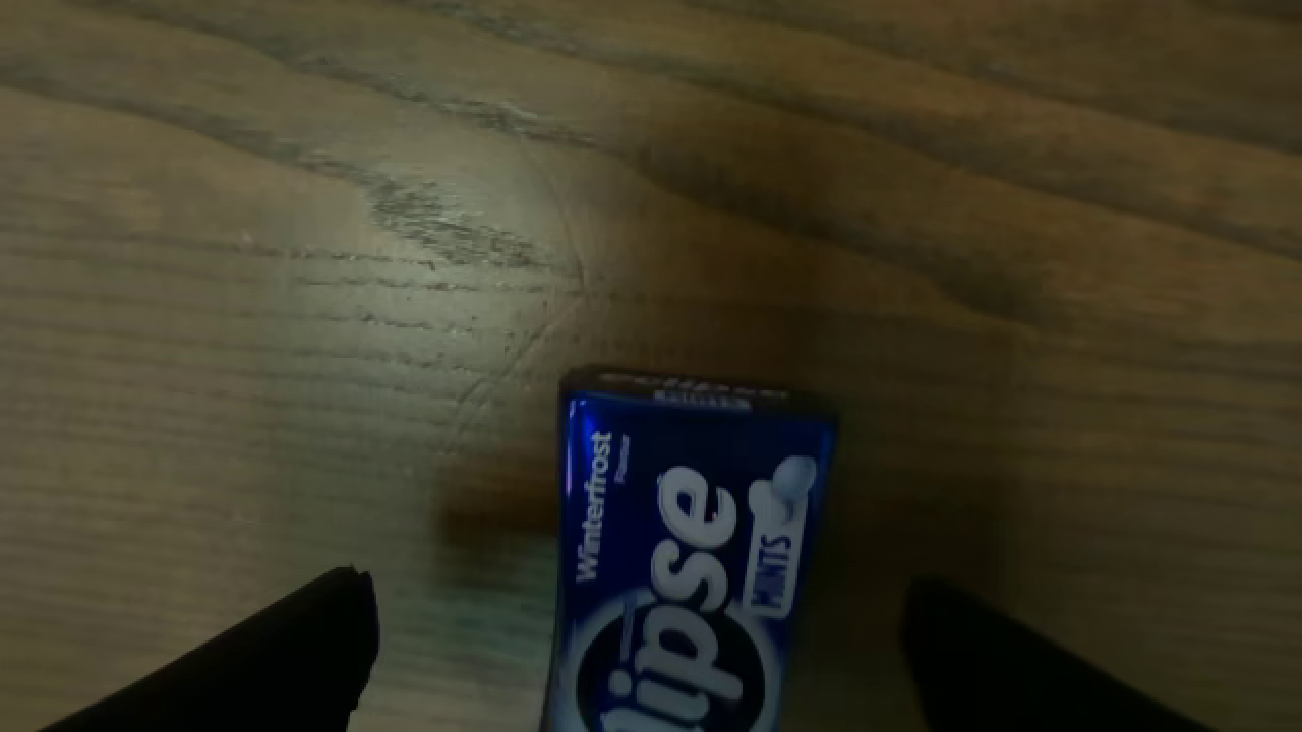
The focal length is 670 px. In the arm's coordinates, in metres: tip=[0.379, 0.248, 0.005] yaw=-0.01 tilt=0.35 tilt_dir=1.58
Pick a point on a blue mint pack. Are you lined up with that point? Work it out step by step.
Blue mint pack: at (694, 456)
Where the gripper would land: (649, 576)
Gap right in the image: about 0.006 m
Gap up in the image: about 0.021 m
Image right, in the arm's axes = (cos(yaw), sin(yaw)) = (cos(-0.01), sin(-0.01)) = (1.000, -0.010)
Image up, in the arm's axes = (-sin(yaw), cos(yaw)) = (0.010, 1.000)
Move = gap right * image right + gap up * image up = 0.006 * (1.000, -0.010) + 0.021 * (0.010, 1.000) = (0.006, 0.021) m
Target = tip + move = (0.379, 0.248) + (0.006, 0.021) = (0.385, 0.269) m
Distance to move = sqrt(0.006^2 + 0.021^2) = 0.022 m
Lined up (within 0.02 m)? 0.022 >= 0.02, so no
